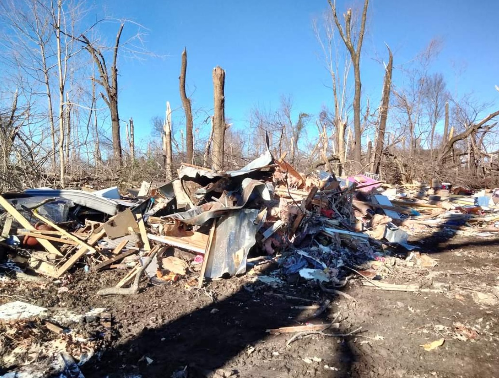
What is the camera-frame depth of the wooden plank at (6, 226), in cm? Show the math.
Opposite edges: (10, 216), (4, 238)
True size parallel to the image plane ≈ 34.7 cm
Size in pixels = √((10 − 4)² + (238 − 216)²) = 23 px
Focal length ≈ 320 px
Depth = focal length × true size ÷ size in pixels = 320 × 34.7 ÷ 23 = 482.8 cm
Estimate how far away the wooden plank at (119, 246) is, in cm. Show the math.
Opposite edges: (126, 240), (113, 254)
True size parallel to the image plane ≈ 29.7 cm
Size in pixels = √((126 − 113)² + (254 − 240)²) = 19 px
Depth = focal length × true size ÷ size in pixels = 320 × 29.7 ÷ 19 = 500.2 cm
